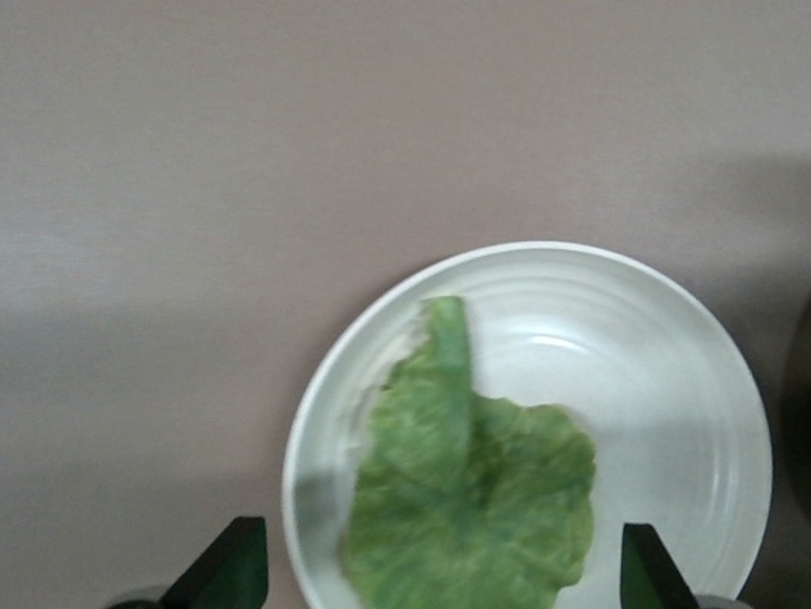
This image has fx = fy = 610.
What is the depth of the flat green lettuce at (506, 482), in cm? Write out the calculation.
Physical size ~ 9.6 cm
Opposite edges: (370, 451), (590, 501)
Size in pixels = sqrt((590 - 370)**2 + (501 - 451)**2) = 226 px
Distance from the camera = focal length * physical size / size in pixels = 610 * 9.6 / 226 = 25.9 cm
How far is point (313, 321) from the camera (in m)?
0.25
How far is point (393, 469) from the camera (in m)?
0.24
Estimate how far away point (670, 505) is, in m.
0.27
